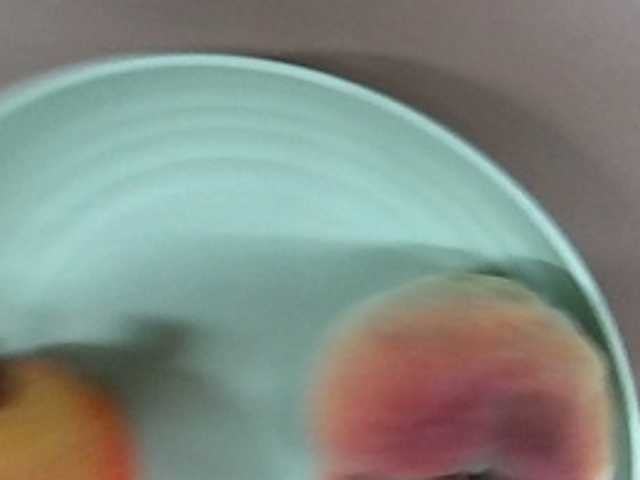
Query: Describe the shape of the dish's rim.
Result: The dish's rim is curved, like part of a circle.
Query: In this picture, how far from the camera is the point at (538, 40) in centimeters?
Result: 25.0 centimetres
Query: What's the distance to the green plate at pixel (219, 204) from the camera position in centimeters?
Result: 27.6 centimetres
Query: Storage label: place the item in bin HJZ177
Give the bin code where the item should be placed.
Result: HJZ177
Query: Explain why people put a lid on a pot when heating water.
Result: A lid keeps heat in, so the water boils sooner.
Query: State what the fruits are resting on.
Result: On the plate
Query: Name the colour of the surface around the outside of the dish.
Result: The surface is a greyish brown.
Query: How far do you reckon the point at (494, 361) is from the green plate at pixel (219, 204) in centimeters?
Result: 9.6 centimetres
